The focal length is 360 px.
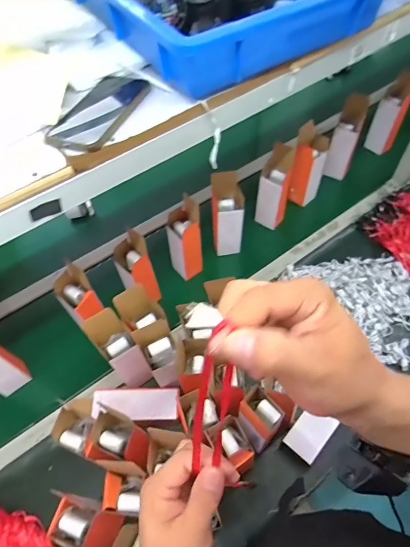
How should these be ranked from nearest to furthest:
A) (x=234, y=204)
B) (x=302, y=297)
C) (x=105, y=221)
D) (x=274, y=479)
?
1. (x=302, y=297)
2. (x=274, y=479)
3. (x=234, y=204)
4. (x=105, y=221)

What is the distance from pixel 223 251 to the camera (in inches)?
39.72

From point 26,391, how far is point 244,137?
1.469 m

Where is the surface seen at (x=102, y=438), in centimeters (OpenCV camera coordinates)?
(-17.4, 28.0, 61.2)

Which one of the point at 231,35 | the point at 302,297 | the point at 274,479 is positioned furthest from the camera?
the point at 274,479

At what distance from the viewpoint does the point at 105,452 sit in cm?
60.5

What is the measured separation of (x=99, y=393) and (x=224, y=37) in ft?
2.225

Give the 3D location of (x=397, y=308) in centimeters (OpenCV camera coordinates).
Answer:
(47.1, 8.6, 88.2)

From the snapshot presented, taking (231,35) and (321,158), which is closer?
(231,35)

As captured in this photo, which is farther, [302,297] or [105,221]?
[105,221]

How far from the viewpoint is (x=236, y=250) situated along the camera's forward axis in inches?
40.35

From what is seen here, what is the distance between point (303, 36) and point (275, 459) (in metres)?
0.728

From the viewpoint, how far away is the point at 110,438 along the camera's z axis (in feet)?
2.014

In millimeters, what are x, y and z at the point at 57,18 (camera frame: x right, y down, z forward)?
(-207, -358, 506)

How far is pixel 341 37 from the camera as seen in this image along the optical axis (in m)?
0.537

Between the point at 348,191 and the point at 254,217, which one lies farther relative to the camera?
the point at 348,191

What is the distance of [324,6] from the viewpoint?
0.479 m

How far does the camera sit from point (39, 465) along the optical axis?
740 mm

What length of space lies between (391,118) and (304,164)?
39.3cm

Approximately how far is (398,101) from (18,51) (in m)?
1.083

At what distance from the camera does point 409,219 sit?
3.389 feet

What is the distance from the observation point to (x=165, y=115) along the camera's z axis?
469 mm

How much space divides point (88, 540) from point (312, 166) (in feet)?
3.175
